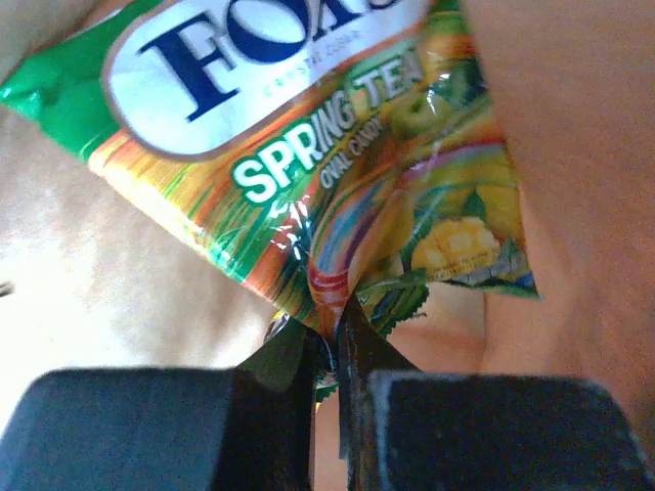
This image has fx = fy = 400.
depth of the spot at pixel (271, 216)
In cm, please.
The camera is 11.1 cm from the spot at pixel (271, 216).
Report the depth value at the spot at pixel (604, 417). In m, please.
It's 0.031 m away.
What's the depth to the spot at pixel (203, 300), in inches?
Around 12.6 in.
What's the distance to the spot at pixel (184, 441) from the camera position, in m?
The camera is 0.030 m from the spot at pixel (184, 441).
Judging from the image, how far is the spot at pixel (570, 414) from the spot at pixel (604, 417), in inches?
Looks like 0.1 in.
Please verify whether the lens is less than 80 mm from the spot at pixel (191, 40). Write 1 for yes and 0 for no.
0
